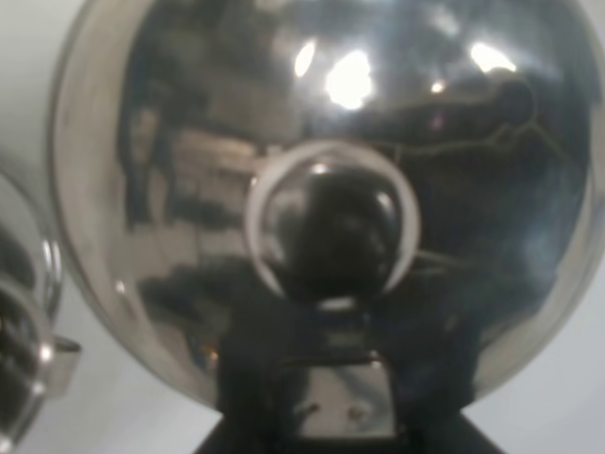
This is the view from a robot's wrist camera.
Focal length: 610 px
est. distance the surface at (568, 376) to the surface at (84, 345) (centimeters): 22.5
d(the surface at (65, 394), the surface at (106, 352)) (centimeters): 1.9
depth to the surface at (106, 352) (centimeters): 22.7
